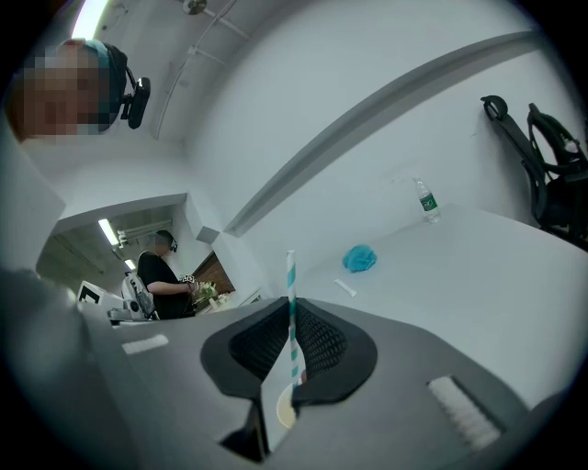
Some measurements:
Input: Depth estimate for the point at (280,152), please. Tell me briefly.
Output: It's 35.1 inches away.
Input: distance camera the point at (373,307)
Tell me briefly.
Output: Depth: 12.7 inches.
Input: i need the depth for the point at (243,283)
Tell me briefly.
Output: The point at (243,283) sits about 59.8 inches away.
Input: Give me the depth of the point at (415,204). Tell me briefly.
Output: It's about 27.1 inches away.
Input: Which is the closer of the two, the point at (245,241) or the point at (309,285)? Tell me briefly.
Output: Closer: the point at (309,285)
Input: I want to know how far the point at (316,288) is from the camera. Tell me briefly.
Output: That's 25.2 inches.
